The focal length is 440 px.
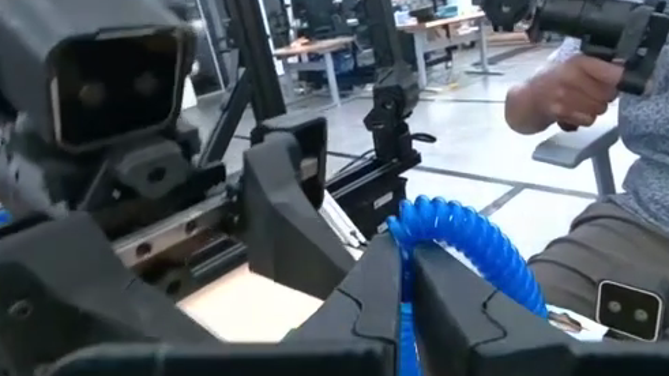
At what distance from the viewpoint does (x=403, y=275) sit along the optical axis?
90mm

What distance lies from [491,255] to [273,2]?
540.0 centimetres

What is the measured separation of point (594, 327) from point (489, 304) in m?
0.344

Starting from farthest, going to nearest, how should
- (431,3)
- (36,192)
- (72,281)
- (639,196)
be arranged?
1. (431,3)
2. (639,196)
3. (36,192)
4. (72,281)

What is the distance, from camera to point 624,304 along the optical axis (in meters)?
0.323

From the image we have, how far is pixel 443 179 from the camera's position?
2.836 meters

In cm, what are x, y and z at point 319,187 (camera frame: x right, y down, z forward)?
(-0.7, 0.0, 23.2)

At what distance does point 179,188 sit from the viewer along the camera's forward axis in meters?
0.177

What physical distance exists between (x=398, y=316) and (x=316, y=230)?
0.091 metres

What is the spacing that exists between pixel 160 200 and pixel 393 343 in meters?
0.135

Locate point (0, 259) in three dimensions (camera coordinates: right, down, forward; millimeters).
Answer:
(-82, 18, 114)

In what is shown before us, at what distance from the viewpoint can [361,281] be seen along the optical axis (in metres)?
0.079

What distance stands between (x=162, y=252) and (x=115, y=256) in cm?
4.0

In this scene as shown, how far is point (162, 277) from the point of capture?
0.176 metres

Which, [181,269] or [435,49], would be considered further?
[435,49]

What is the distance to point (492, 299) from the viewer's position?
2.76 inches

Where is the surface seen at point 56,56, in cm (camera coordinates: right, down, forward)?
(-8.0, -3.8, 13.2)

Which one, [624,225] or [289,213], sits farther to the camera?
[624,225]

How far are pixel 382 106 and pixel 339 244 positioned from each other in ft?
2.016

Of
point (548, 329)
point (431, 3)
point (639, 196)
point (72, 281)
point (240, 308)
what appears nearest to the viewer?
point (548, 329)

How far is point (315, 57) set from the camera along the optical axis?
495.7 centimetres

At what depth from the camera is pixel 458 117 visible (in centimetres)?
399.4
